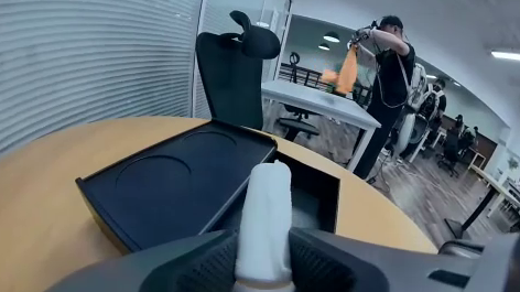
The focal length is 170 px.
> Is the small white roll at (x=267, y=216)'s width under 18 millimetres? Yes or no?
no
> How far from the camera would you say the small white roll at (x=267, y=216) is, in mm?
about 101 millimetres
